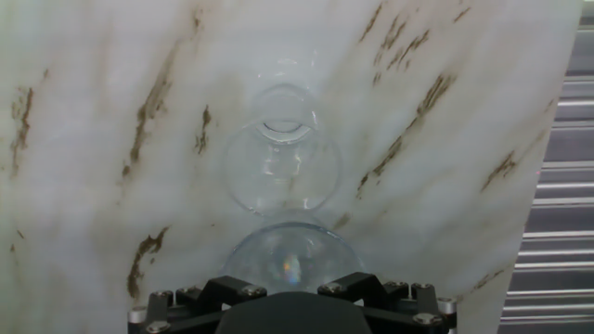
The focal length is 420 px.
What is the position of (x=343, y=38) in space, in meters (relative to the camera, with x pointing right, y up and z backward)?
(0.032, 0.091, -0.306)

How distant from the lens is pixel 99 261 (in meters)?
0.411

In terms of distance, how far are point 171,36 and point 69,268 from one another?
0.858ft

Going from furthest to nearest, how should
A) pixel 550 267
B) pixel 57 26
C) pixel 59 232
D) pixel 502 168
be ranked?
pixel 550 267
pixel 59 232
pixel 502 168
pixel 57 26

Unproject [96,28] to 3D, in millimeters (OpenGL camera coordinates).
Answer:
(-145, 97, -302)

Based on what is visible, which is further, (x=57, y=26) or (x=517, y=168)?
(x=517, y=168)

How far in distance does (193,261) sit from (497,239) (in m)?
0.295

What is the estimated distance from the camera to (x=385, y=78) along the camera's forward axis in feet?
1.053

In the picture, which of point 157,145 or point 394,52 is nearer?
point 394,52

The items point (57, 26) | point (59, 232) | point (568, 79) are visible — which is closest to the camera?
point (57, 26)

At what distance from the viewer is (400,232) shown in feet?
1.300

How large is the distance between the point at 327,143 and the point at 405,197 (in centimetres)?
9.0

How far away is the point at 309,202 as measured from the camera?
378mm

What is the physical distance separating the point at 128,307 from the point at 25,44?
27.6cm

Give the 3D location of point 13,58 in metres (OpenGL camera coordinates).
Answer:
(-0.213, 0.077, -0.312)

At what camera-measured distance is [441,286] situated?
433 millimetres

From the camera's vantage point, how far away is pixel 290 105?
1.084 ft

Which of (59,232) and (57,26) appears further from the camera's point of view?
(59,232)

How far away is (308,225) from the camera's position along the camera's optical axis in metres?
0.391

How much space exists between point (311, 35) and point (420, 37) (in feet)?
0.261

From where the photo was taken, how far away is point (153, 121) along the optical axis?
337 millimetres

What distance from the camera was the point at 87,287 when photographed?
16.87 inches

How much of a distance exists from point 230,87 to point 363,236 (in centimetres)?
18.7
